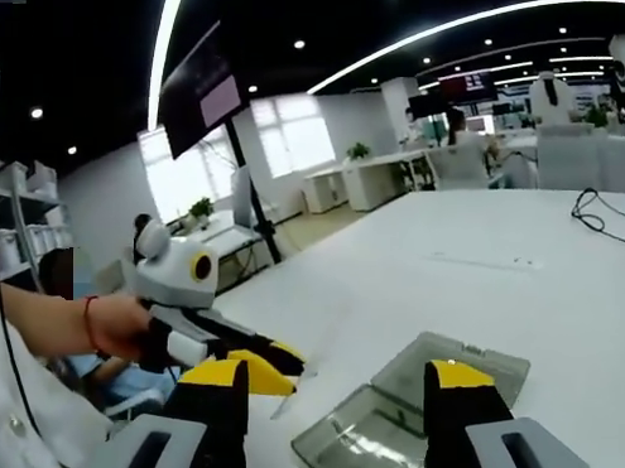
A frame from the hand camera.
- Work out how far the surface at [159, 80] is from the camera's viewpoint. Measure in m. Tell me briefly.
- Estimated at 2.43m.
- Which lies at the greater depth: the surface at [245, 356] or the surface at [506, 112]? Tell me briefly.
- The surface at [506, 112] is deeper.
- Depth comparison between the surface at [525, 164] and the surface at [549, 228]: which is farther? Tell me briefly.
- The surface at [525, 164] is further.
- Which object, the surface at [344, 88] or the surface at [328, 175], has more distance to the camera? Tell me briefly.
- It would be the surface at [344, 88].
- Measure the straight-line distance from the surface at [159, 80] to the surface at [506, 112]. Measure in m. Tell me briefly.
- It comes to 6.95m.
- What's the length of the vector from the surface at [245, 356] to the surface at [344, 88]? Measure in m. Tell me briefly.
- About 6.72m, straight-line.
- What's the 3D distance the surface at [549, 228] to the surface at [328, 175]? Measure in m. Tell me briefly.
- It's about 4.60m.
